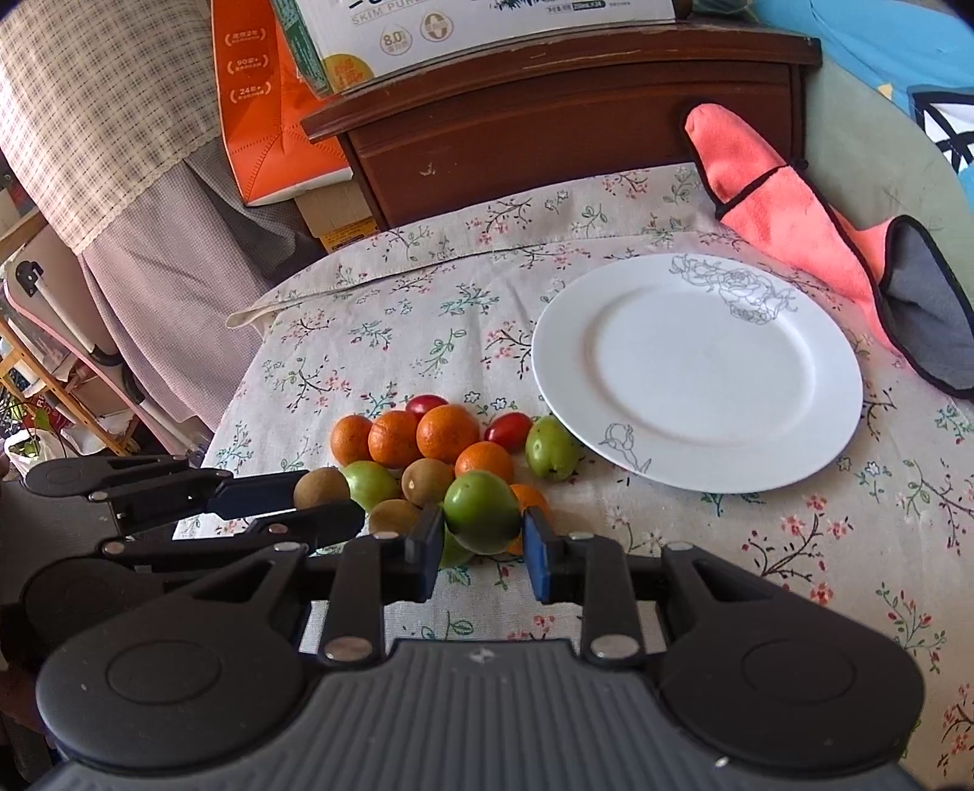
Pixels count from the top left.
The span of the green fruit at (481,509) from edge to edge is 26 mm.
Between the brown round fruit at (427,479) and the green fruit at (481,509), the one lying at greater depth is the brown round fruit.
